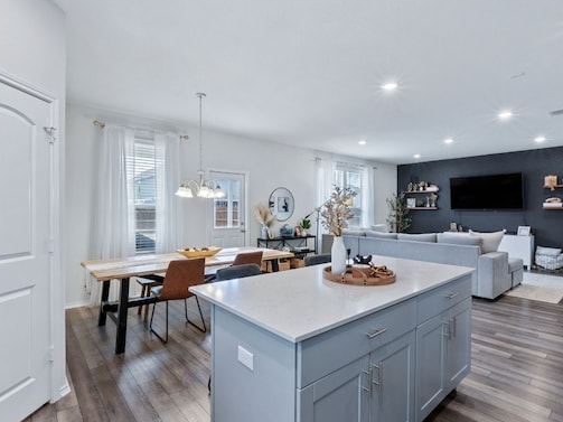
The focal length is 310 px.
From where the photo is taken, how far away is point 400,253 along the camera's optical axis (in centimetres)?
521

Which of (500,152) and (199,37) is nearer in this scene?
(199,37)

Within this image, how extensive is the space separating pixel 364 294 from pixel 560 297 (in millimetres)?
4754

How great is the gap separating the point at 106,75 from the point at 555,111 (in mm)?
5564

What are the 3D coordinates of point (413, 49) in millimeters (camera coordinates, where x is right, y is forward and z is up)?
(1119, 2685, 1367)

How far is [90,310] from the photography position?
156 inches

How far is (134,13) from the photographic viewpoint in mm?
2229

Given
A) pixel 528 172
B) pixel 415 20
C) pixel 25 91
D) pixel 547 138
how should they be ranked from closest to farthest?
1. pixel 25 91
2. pixel 415 20
3. pixel 547 138
4. pixel 528 172

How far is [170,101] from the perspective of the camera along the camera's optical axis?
3.97 m

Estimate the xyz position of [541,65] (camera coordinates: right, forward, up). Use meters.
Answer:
(2.39, 2.93, 1.34)

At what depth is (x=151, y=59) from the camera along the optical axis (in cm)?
291

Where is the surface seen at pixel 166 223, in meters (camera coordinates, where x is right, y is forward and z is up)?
(-1.74, 4.70, -0.19)

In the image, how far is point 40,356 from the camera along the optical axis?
2023mm

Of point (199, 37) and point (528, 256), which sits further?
point (528, 256)

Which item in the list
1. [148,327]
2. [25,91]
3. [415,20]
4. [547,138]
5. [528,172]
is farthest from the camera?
[528,172]

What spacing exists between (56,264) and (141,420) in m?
1.17

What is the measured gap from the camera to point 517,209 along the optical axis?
23.8ft

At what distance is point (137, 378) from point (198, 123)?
3775mm

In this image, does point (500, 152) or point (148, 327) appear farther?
point (500, 152)

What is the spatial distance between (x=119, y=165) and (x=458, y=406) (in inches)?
178

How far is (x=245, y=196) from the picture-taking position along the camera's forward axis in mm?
5857

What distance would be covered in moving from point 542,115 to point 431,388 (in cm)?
449

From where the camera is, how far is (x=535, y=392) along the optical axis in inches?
89.1
